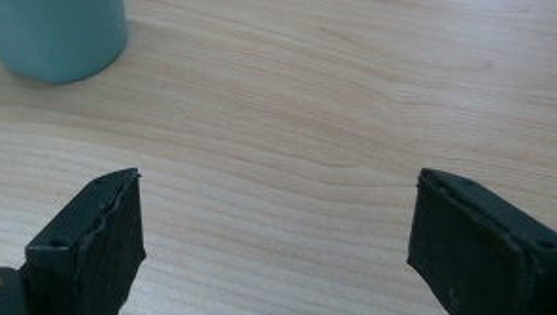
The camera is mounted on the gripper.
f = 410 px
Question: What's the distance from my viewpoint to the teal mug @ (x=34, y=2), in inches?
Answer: 6.6 in.

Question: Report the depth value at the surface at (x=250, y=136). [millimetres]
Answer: 196 mm.

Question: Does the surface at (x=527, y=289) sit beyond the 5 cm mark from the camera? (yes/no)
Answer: Yes.

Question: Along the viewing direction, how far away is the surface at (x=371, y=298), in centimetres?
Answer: 15.5 cm.

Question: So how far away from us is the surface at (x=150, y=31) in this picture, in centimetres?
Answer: 23.8 cm.

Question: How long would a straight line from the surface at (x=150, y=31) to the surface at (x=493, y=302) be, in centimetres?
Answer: 22.3 cm.

